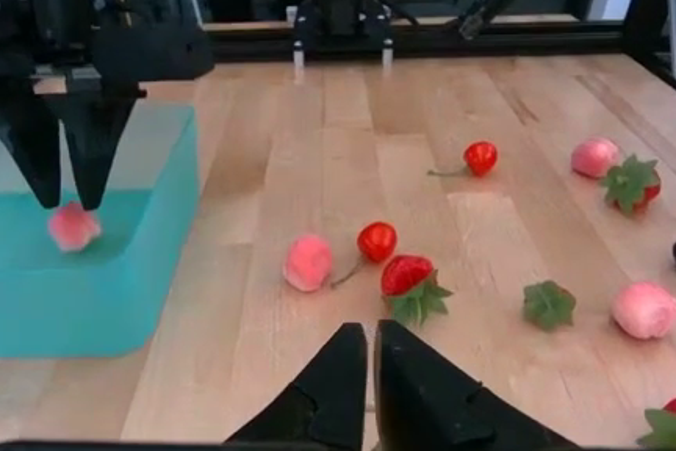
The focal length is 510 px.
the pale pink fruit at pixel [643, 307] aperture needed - 30 mm.
